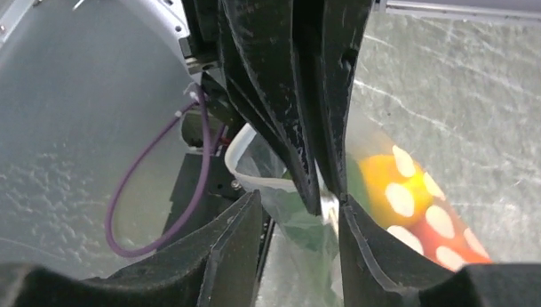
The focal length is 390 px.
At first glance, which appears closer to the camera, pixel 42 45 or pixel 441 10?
pixel 441 10

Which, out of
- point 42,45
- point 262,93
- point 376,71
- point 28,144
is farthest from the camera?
point 42,45

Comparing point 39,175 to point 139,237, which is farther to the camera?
point 39,175

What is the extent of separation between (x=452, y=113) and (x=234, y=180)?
0.287 meters

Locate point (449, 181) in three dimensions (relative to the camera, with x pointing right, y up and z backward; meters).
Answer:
(0.209, -0.033, -0.429)

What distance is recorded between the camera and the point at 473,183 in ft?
1.389

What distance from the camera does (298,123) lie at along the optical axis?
0.526ft

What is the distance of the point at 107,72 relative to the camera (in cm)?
59.7

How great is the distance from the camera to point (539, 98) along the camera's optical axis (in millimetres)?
456

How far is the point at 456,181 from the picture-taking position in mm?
428

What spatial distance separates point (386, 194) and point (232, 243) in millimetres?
208

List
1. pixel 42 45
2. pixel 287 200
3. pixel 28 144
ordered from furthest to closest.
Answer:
pixel 42 45
pixel 28 144
pixel 287 200

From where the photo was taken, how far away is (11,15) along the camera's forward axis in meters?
0.700

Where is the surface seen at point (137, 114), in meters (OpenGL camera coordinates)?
(-0.180, 0.054, -0.550)

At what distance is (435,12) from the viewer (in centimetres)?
55.4

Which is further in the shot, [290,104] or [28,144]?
[28,144]

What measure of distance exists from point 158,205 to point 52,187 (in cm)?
15.1

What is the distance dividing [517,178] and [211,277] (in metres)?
0.448

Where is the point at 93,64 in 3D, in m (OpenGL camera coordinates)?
(-0.264, 0.134, -0.610)

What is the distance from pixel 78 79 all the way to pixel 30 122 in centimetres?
8.8

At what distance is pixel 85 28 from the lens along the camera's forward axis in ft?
2.132

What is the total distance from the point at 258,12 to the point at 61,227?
0.465 metres

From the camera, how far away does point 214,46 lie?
0.190m
